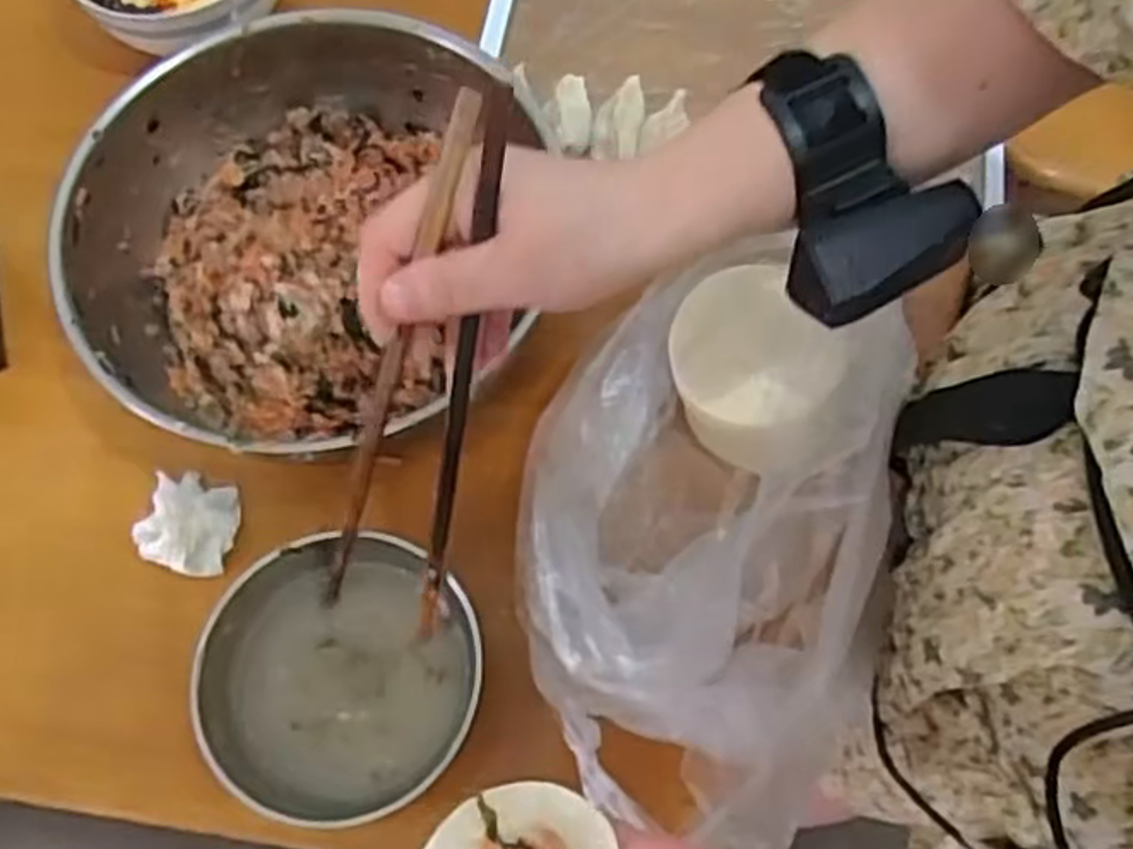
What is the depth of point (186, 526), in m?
0.480
